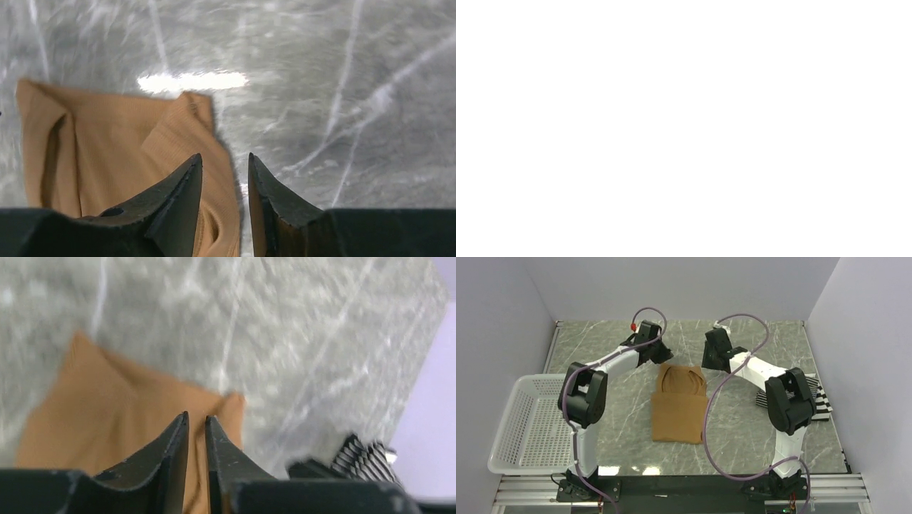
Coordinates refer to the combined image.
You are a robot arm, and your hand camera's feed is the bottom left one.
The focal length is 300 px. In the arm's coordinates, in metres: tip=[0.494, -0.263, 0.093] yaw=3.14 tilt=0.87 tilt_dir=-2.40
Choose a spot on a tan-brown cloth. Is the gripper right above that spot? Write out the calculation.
Tan-brown cloth: pixel (110, 414)
Where the gripper would land: (131, 385)
Error right in the picture ≈ -0.017 m
Error up in the picture ≈ -0.016 m
Picture right, in the arm's axes = (cos(yaw), sin(yaw)) = (cos(3.14), sin(3.14)) = (-1.000, 0.002)
Picture up, in the arm's axes = (-sin(yaw), cos(yaw)) = (-0.002, -1.000)
Move = error right · picture right + error up · picture up = -0.017 · (-1.000, 0.002) + (-0.016) · (-0.002, -1.000) = (0.017, 0.016) m
Goal = tip + move = (0.494, -0.263) + (0.017, 0.016) = (0.511, -0.247) m
Distance to move = √(0.017² + 0.016²) = 0.023 m
Lined up (within 0.02 m)? 0.023 ≥ 0.02, so no
